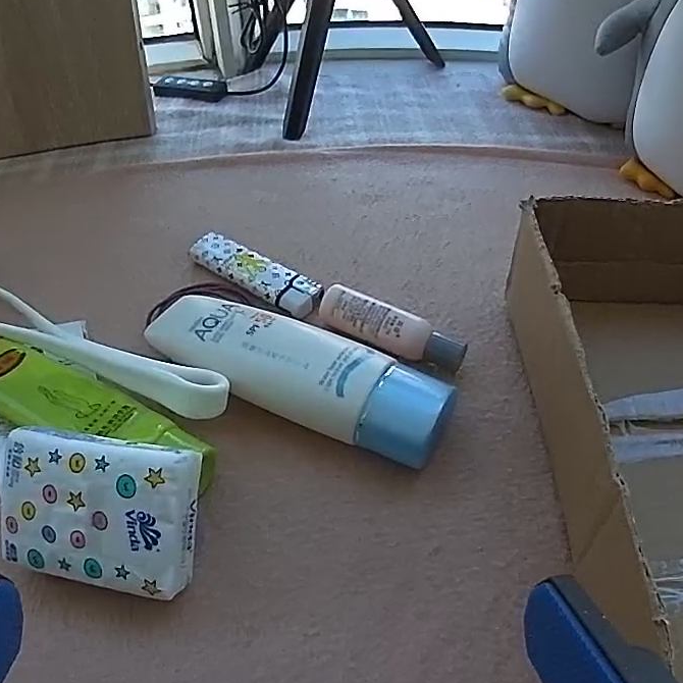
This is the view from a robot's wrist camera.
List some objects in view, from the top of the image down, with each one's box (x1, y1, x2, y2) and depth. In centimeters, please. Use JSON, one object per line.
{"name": "white patterned small tube", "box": [189, 232, 323, 318], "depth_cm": 31.8}
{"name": "white tube with blue cap", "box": [145, 295, 456, 469], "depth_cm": 25.6}

